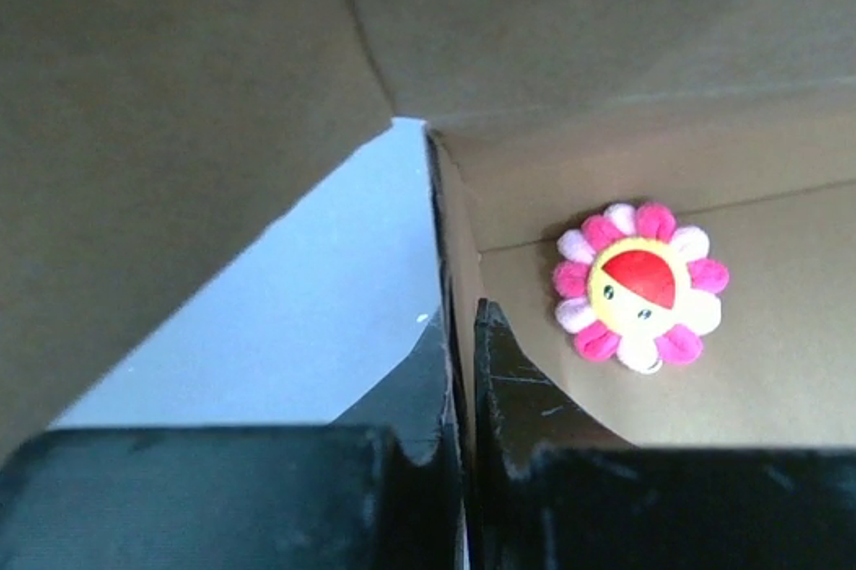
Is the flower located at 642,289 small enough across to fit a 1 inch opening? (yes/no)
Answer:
No
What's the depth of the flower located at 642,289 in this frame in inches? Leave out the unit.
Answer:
9.6
